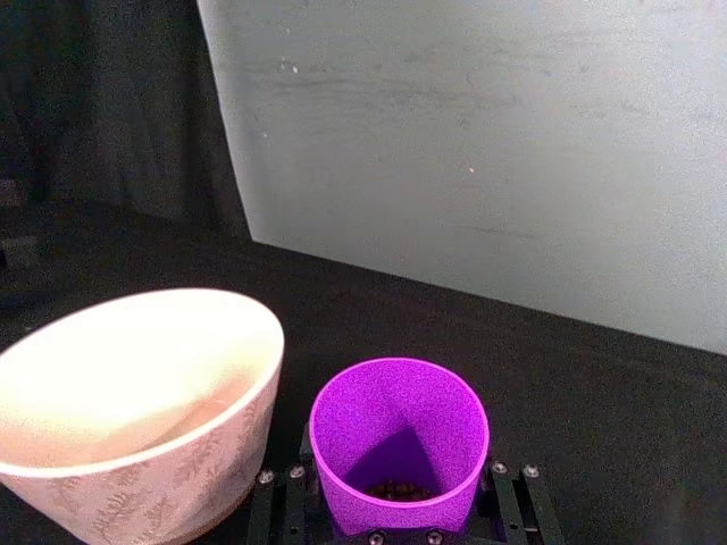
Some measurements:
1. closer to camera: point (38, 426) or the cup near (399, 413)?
cup near (399, 413)
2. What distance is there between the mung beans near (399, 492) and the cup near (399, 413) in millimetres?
31
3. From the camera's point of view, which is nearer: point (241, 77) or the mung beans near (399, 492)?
mung beans near (399, 492)
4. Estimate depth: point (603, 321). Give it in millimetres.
651
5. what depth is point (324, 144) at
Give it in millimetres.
782
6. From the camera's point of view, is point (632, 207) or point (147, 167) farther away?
point (147, 167)
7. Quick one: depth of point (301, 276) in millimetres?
443
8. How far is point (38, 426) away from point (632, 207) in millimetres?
638
